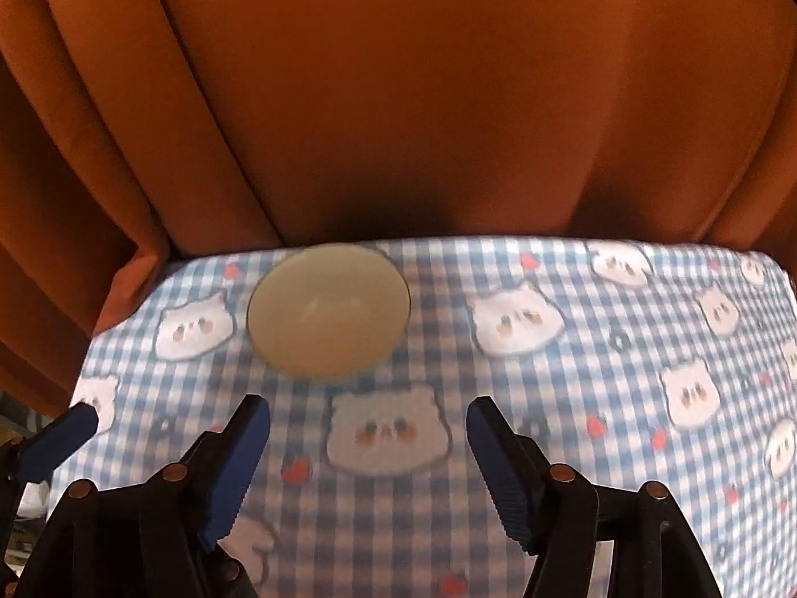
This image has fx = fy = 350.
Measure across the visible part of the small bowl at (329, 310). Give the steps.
True size ≈ 12.5 cm
Opposite edges: (253, 346), (403, 278)
Size in the image = sqrt((403 - 253)^2 + (346 - 278)^2) = 165 px
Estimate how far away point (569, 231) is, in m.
0.369
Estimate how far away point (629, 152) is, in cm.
26.0
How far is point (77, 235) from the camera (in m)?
0.335
